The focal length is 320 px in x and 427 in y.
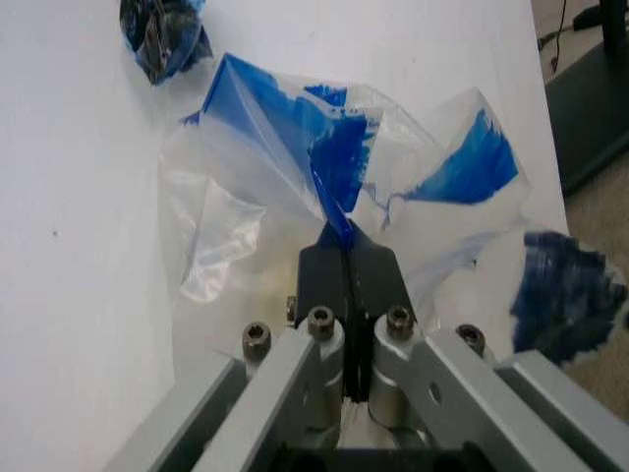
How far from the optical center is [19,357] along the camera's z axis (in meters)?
0.221

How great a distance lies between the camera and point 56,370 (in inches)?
9.13

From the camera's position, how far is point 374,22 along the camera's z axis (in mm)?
345

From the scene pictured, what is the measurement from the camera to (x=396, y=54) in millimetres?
363

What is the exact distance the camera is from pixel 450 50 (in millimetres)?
405

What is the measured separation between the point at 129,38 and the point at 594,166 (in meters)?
1.016

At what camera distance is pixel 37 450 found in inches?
9.07

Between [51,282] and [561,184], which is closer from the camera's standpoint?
[51,282]

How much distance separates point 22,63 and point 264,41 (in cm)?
17.6

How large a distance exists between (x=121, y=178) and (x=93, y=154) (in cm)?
2.1

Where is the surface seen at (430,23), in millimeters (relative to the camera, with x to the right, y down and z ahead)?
(145, -197, 385)

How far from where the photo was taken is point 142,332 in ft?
0.846

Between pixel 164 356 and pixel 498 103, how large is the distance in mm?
497

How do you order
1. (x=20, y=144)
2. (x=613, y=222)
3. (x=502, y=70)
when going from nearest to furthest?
(x=20, y=144)
(x=502, y=70)
(x=613, y=222)

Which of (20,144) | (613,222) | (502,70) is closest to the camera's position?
(20,144)

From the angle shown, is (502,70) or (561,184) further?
(561,184)

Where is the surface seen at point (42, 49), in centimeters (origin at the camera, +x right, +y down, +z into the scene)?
(-18.4, -9.7, 21.4)

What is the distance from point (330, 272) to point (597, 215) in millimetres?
913

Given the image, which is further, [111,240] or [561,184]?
[561,184]

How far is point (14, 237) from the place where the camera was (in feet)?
0.706

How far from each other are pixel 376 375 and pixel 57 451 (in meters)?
0.272

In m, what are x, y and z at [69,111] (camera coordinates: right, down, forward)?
(-0.173, -0.068, 0.224)

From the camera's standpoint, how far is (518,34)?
471 millimetres
